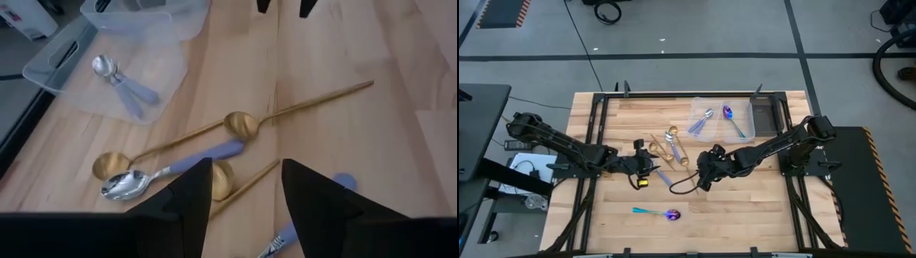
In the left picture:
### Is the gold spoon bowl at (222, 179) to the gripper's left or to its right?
left

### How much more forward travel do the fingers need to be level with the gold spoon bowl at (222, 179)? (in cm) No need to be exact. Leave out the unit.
10

